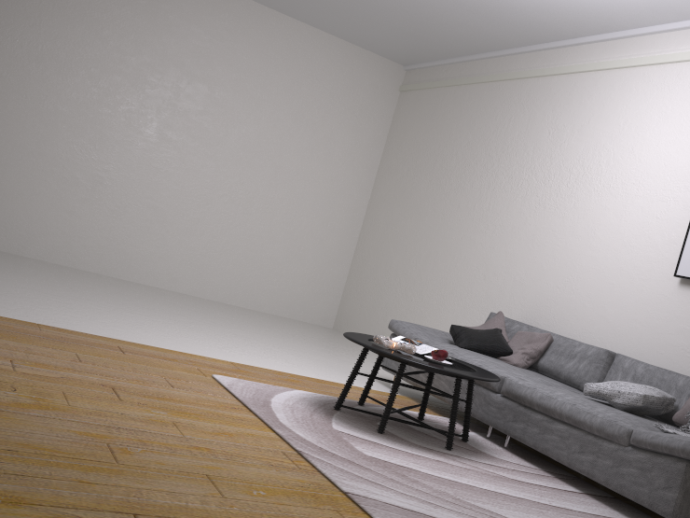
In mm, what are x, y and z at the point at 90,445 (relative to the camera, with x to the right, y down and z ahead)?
(-879, 647, 2893)

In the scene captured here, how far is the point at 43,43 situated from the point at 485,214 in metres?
4.53

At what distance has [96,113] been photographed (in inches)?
331

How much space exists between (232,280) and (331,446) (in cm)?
561

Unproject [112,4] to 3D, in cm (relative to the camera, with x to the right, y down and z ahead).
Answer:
(-229, -251, 836)

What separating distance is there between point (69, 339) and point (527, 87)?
4781mm

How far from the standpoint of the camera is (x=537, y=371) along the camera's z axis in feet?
19.6

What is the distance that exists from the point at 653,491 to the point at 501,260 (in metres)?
3.58

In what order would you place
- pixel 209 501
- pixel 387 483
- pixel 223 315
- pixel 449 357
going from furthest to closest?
pixel 223 315 > pixel 449 357 > pixel 387 483 > pixel 209 501

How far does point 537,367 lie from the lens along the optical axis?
5.91 meters

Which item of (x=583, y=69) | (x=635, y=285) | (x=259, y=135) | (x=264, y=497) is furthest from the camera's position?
(x=259, y=135)

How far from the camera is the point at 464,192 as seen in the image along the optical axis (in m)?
8.06

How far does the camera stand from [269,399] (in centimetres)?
450

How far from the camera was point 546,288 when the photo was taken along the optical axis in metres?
6.64

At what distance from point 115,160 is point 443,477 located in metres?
5.87

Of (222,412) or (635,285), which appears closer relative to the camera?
(222,412)

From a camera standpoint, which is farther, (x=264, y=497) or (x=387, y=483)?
(x=387, y=483)

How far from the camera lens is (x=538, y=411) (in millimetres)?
4715

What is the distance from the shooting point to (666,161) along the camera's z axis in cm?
586

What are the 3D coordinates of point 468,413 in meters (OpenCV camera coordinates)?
(0.73, 0.91, 4.80)

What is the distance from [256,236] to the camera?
9.29 metres

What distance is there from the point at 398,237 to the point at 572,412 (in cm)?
471

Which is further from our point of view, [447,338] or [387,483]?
[447,338]
